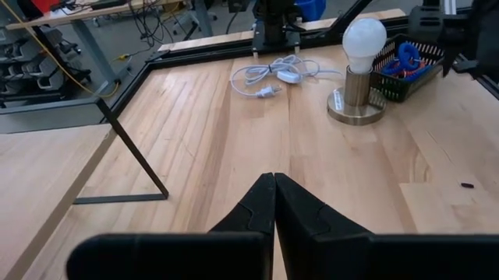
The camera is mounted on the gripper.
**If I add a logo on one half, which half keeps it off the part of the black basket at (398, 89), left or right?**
Left

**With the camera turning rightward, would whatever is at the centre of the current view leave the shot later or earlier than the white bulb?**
Earlier

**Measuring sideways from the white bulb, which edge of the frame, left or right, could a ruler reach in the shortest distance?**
Right

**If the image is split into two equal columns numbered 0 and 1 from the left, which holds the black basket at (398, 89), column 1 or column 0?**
Column 1

